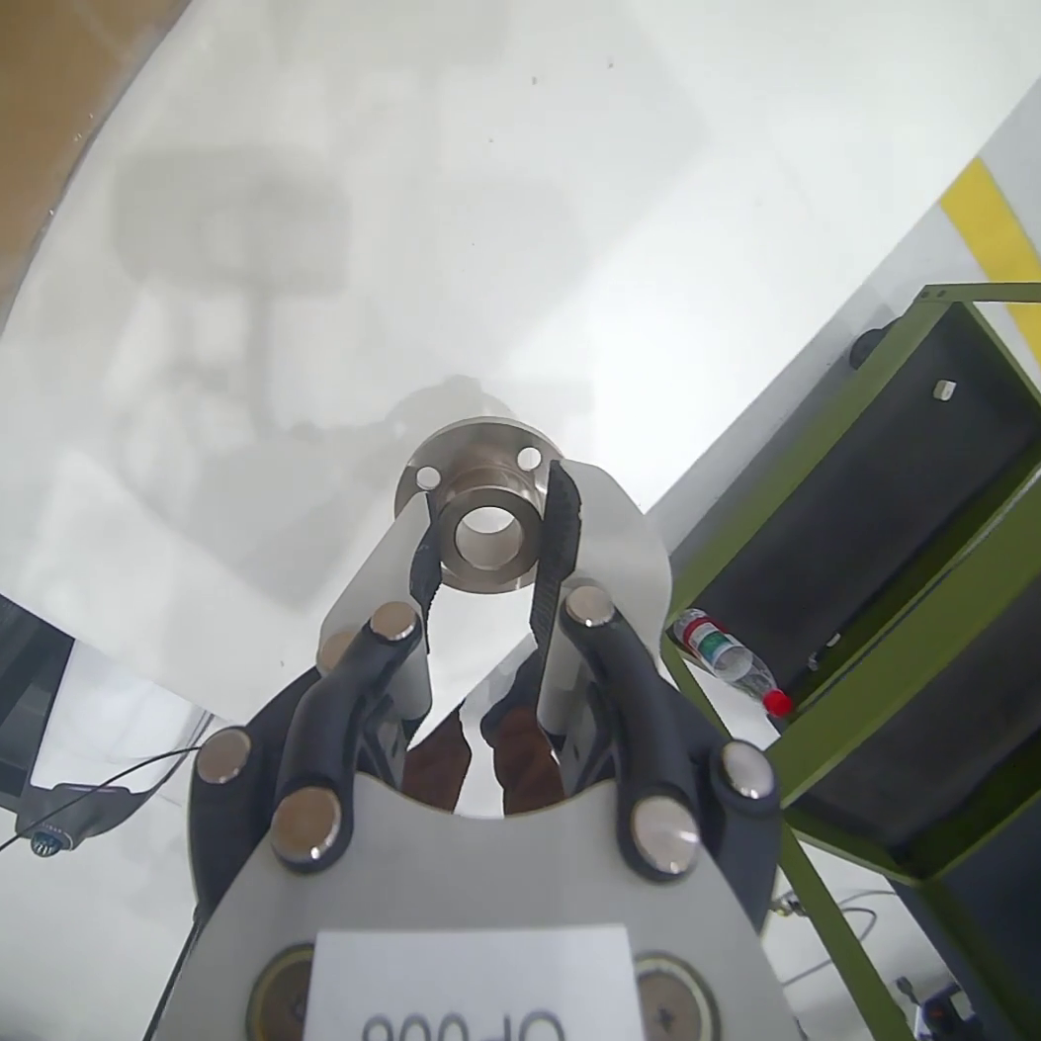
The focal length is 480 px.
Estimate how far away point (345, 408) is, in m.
0.17
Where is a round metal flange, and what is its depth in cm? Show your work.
Location: (485, 469)
Opposite edges: (453, 587), (490, 417)
Apparent span = sqrt((490 - 453)^2 + (587 - 417)^2) = 174 px
Physical span: about 4.9 cm
Depth = focal length * physical span / apparent span = 480 * 4.9 / 174 = 13.5 cm
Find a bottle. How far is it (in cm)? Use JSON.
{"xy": [696, 632], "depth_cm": 74.5}
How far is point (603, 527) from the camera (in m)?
0.10
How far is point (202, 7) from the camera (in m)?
0.13
